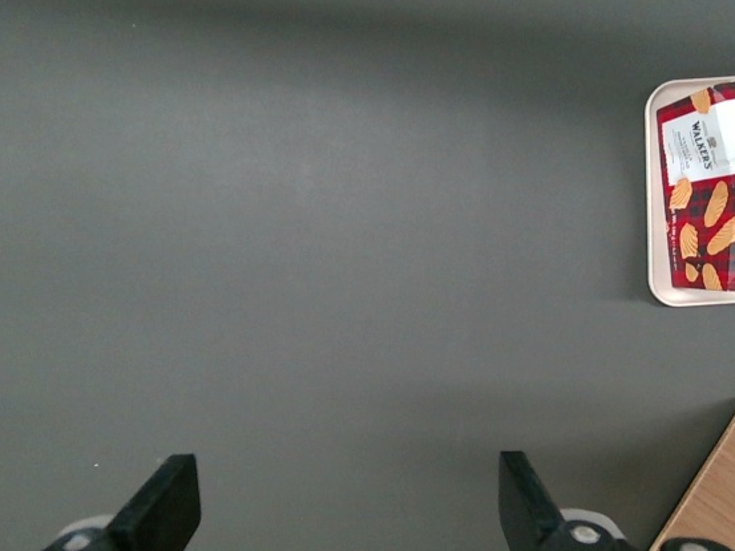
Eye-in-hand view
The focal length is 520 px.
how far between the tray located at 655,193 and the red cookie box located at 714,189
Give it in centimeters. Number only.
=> 7.5
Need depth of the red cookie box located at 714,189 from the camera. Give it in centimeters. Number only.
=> 53.7
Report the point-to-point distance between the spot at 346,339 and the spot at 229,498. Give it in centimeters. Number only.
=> 25.8
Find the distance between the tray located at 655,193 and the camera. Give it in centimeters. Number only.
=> 60.8
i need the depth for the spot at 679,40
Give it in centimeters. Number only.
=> 59.8
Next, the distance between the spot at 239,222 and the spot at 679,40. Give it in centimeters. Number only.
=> 56.3
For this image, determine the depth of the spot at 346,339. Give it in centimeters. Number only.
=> 63.7
